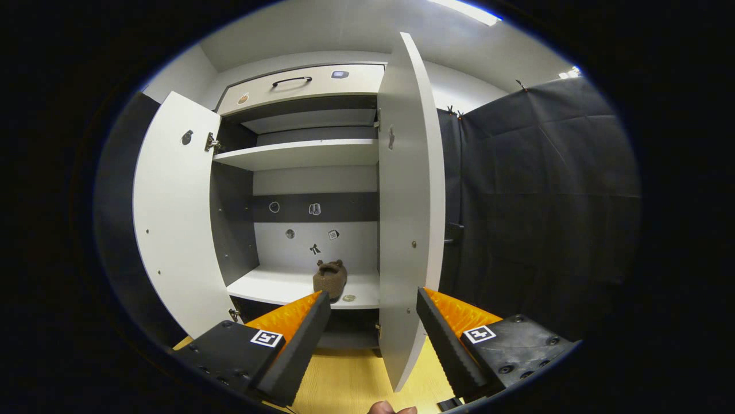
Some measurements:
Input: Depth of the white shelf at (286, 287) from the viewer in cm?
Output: Approximately 48.0 centimeters.
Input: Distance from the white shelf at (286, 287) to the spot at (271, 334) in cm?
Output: Approximately 50.2 centimeters.
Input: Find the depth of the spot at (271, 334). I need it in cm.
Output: Approximately 6.4 centimeters.
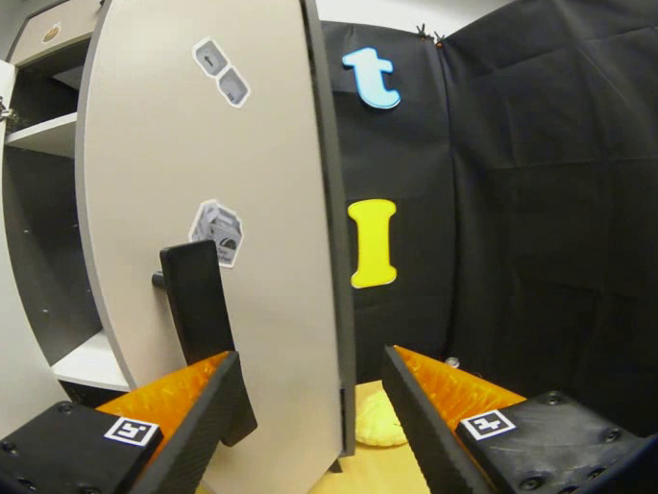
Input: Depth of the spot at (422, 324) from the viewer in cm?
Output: Approximately 113.1 centimeters.
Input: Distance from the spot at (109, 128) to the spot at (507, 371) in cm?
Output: Approximately 124.2 centimeters.
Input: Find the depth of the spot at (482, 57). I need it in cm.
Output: Approximately 78.9 centimeters.
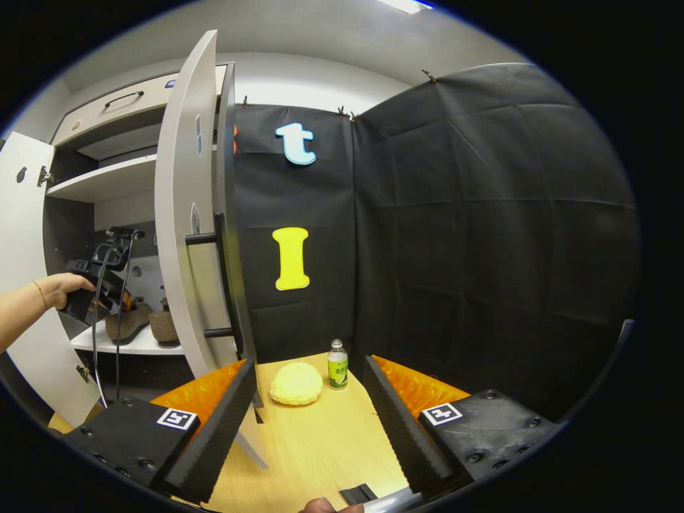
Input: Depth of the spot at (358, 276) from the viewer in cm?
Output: Approximately 120.4 centimeters.
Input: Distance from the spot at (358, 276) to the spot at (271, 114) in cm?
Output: Approximately 109.5 centimeters.
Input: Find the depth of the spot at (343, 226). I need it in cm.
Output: Approximately 117.8 centimeters.
